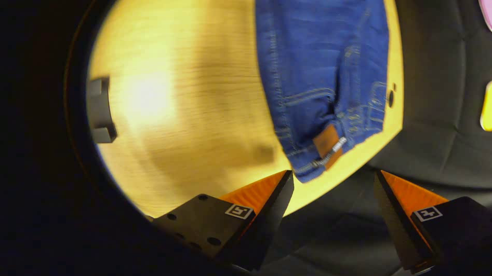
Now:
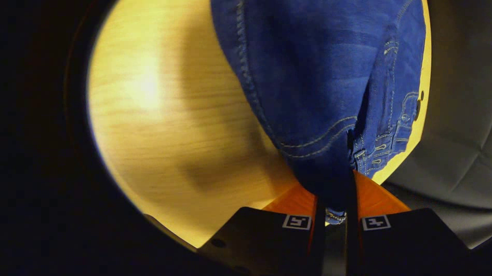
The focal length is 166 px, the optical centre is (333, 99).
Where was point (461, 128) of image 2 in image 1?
[435, 112]
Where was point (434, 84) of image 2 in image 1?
[407, 79]
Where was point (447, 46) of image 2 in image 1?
[412, 44]
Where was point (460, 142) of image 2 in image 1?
[436, 125]
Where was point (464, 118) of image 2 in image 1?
[435, 103]
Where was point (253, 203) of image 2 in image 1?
[274, 148]
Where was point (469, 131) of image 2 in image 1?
[443, 114]
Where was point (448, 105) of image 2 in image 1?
[419, 93]
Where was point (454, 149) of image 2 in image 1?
[433, 131]
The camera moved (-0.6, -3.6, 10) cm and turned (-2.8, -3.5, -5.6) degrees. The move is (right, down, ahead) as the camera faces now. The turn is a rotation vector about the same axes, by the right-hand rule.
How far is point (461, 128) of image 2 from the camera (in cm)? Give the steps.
Match in image 1: (435, 112)
Lens distortion: too large to triangulate
Estimated depth ≈ 39.8 cm
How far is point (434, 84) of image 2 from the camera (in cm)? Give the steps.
Match in image 1: (407, 79)
Lens distortion: too large to triangulate
Estimated depth ≈ 46.3 cm
